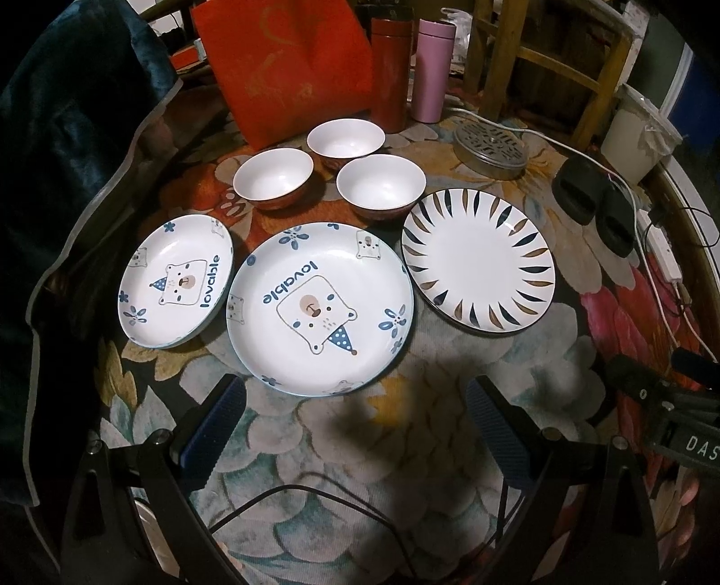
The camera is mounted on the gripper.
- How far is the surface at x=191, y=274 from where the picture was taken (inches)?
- That's 12.1in.
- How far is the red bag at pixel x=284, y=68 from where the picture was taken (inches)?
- That's 11.5in.
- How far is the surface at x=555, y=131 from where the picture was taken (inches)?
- That's 19.0in.
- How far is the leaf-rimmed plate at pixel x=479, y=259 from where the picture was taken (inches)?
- That's 12.5in.
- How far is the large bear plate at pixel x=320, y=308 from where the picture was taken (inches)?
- That's 11.3in.
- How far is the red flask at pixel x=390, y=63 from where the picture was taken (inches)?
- That's 12.1in.
